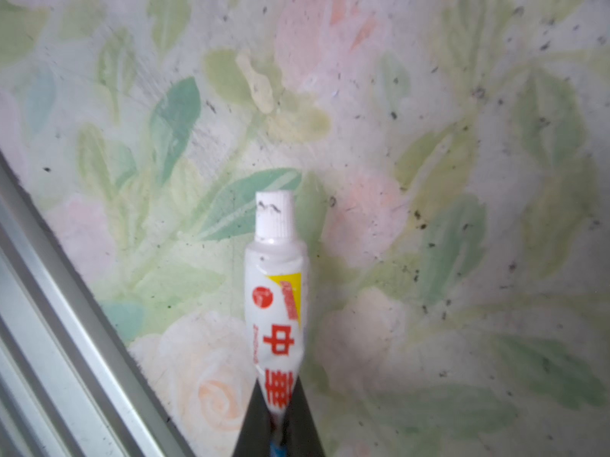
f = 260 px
1. The small white toothpaste tube located at (275, 309): more than 0.03 m from the lens or not?
Yes.
2. The spot at (53, 438): more than 0.06 m from the lens or not?
Yes.
3. The spot at (76, 198): more than 0.2 m from the lens or not?
No.
4. The spot at (256, 160): more than 0.09 m from the lens or not?
Yes.
5. The spot at (10, 333): more than 0.07 m from the lens or not?
Yes.
6. The spot at (105, 300): more than 0.06 m from the lens or not?
Yes.
